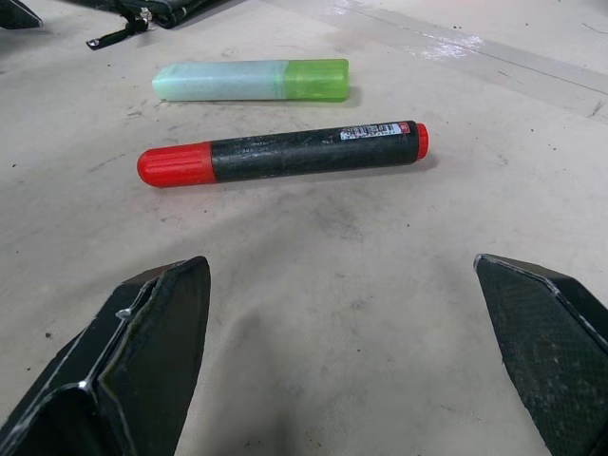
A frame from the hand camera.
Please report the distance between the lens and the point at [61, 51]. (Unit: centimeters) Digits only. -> 26.5
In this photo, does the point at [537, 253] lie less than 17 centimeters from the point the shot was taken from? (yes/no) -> Yes.
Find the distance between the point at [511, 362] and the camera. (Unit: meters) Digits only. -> 0.085
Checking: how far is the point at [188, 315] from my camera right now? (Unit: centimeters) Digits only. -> 8.4
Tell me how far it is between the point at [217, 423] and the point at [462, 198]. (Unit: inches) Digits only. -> 4.7
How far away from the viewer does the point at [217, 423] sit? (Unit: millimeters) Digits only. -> 95
